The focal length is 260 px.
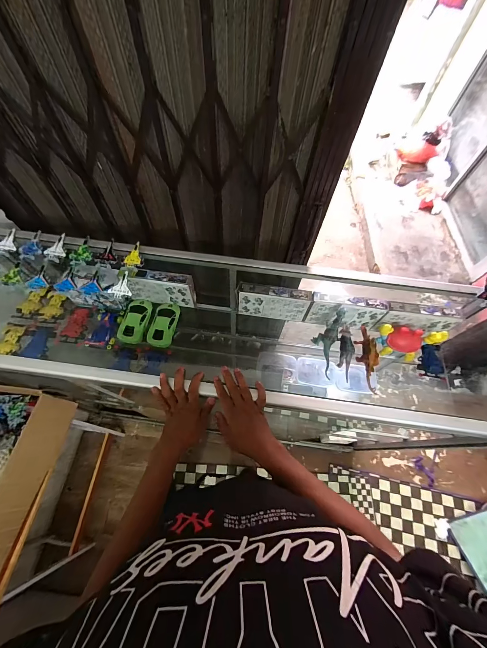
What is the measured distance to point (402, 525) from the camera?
4.513ft

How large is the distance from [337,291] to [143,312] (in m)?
1.600

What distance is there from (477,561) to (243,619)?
185.8 centimetres

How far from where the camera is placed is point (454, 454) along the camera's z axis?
1578 mm

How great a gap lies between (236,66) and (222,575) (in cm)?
88.4

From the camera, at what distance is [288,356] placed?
1.295m

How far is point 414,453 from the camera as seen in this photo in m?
1.525

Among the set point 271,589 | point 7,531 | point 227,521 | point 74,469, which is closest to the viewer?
point 271,589

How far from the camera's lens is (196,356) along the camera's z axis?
1.406 meters

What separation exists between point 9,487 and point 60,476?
0.793m

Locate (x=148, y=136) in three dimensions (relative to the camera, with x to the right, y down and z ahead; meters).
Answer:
(-0.235, -0.465, 0.651)

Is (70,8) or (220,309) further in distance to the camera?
(220,309)

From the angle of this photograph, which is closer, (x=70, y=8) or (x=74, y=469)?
(x=70, y=8)

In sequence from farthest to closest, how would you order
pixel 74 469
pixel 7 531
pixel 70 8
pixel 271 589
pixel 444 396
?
1. pixel 444 396
2. pixel 74 469
3. pixel 7 531
4. pixel 70 8
5. pixel 271 589

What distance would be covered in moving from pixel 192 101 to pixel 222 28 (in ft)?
0.595

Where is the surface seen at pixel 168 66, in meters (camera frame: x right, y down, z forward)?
(-0.169, -0.580, 0.590)

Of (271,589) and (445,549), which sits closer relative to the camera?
(271,589)

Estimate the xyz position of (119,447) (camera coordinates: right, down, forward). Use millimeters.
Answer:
(-710, 706, 1504)

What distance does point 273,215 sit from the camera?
0.984m

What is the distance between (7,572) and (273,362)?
112.7 centimetres

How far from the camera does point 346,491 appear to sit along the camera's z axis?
4.756 feet

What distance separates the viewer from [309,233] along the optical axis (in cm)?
87.1

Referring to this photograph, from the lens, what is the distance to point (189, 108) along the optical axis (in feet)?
2.253
